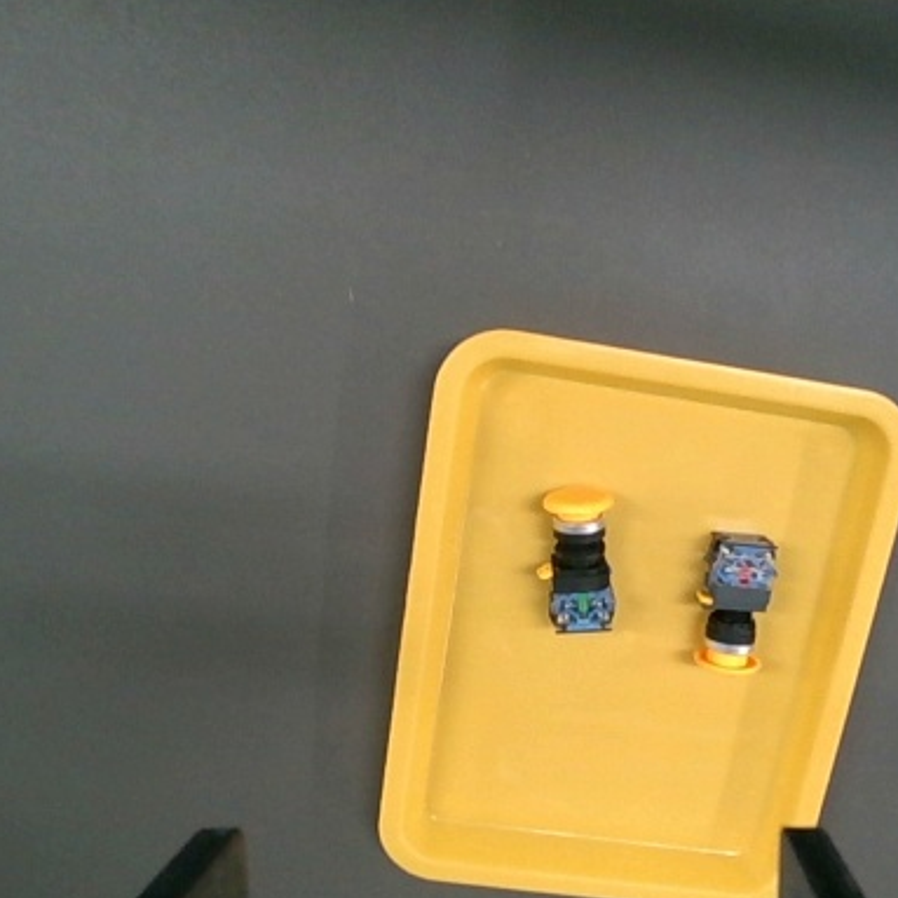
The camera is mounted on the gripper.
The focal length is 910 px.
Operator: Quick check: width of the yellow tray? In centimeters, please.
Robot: 26 centimeters
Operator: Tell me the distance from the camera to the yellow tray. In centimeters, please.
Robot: 57 centimeters
